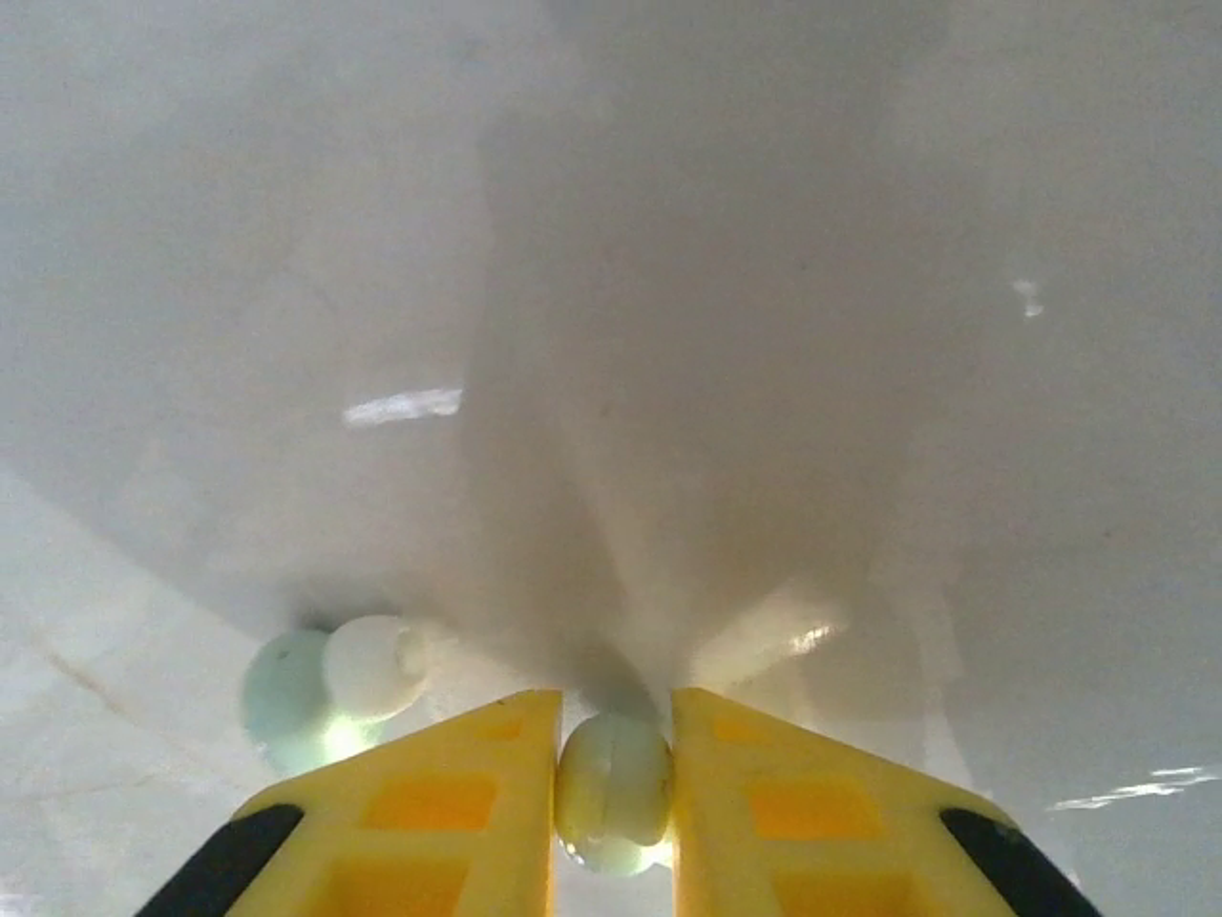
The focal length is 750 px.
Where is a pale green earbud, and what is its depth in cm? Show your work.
Location: (615, 788)
Edge pixels: (608, 871), (618, 715)
Apparent size = sqrt((618 - 608)^2 + (871 - 715)^2) = 156 px
Actual size: about 1.7 cm
Depth = focal length * actual size / apparent size = 750 * 1.7 / 156 = 8.2 cm
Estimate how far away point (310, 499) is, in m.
0.082
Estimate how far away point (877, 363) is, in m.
0.063
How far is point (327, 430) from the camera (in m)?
0.076
